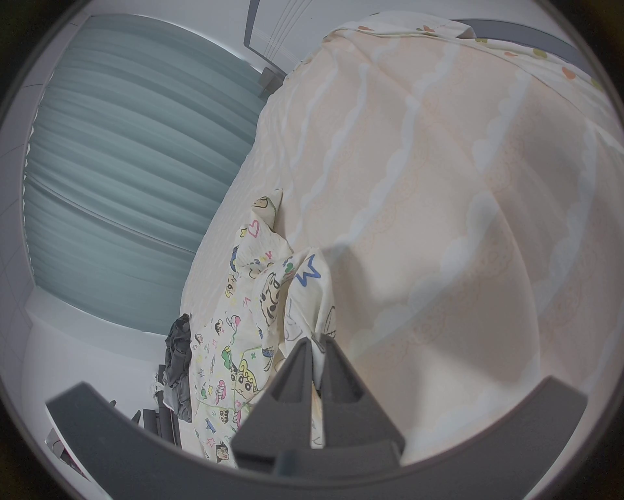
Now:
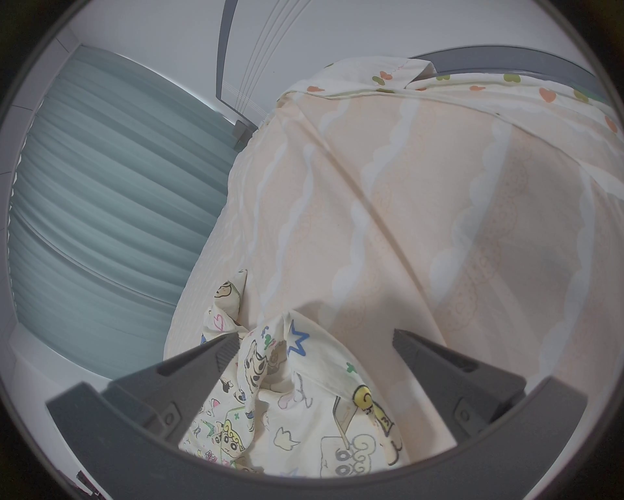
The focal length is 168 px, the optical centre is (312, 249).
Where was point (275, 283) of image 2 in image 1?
[322, 182]
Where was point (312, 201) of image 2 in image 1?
[366, 107]
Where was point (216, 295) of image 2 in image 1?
[254, 205]
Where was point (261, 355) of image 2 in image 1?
moved
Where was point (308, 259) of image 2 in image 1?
[361, 152]
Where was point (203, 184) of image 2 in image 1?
[227, 132]
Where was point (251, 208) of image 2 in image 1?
[296, 125]
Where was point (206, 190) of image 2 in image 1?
[230, 139]
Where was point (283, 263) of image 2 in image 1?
[332, 162]
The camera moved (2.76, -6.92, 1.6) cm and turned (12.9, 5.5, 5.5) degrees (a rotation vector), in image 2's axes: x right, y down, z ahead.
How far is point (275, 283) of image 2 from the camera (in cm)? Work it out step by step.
Same point in image 1: (322, 182)
Lens distortion: small
Corrected for the turn = (322, 182) rotated by (-12.9, -5.5, -5.5) degrees = (301, 223)
Parallax in y = 223 - 283 = -60 px
Pixels from centre = 223 - 249 = -26 px
Depth = (focal length * move down - pixels from centre * move ahead) / parallax = (168 * (-6.92) - (-26) * 1.6) / (-60) = (-1162.56 - (-41.6)) / (-60) = -1120.96 / (-60) = 18.7 cm
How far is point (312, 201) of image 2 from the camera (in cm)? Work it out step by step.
Same point in image 1: (366, 107)
Lens distortion: too large to triangulate
Depth: about 15.0 cm
